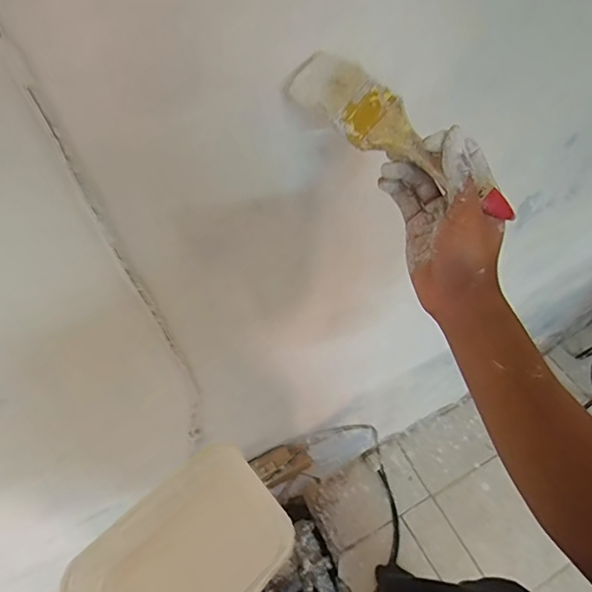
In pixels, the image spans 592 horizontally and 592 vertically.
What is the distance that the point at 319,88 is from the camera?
336mm

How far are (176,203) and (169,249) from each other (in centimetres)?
4.9

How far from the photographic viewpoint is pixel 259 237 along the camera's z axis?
460mm

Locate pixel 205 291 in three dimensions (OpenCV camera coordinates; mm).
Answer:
(-95, -5, 490)

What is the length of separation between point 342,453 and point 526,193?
78.8 centimetres

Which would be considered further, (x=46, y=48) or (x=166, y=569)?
(x=166, y=569)

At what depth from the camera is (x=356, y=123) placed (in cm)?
33.3

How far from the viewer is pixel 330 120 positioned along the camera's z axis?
337 millimetres

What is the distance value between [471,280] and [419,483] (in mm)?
1082

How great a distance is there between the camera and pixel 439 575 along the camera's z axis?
112.8 cm

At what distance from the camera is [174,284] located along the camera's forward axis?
18.20 inches

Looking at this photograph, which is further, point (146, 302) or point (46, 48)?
point (146, 302)

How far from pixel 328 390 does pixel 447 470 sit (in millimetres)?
528

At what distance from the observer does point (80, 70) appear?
29.3 cm

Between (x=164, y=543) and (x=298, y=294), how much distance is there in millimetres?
295

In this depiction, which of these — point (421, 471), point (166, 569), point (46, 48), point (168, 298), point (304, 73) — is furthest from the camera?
point (421, 471)

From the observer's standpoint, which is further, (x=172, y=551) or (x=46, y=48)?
(x=172, y=551)

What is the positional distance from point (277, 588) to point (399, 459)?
1.441ft

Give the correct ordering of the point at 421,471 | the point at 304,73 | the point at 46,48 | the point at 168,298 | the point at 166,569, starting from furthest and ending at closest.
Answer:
1. the point at 421,471
2. the point at 168,298
3. the point at 166,569
4. the point at 304,73
5. the point at 46,48

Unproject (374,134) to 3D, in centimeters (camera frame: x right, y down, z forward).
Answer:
(5.5, -11.3, 33.0)

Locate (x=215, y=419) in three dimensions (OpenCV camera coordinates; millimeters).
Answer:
(-132, 204, 774)

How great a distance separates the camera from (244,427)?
0.791 metres

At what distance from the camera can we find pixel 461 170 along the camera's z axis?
11.93 inches
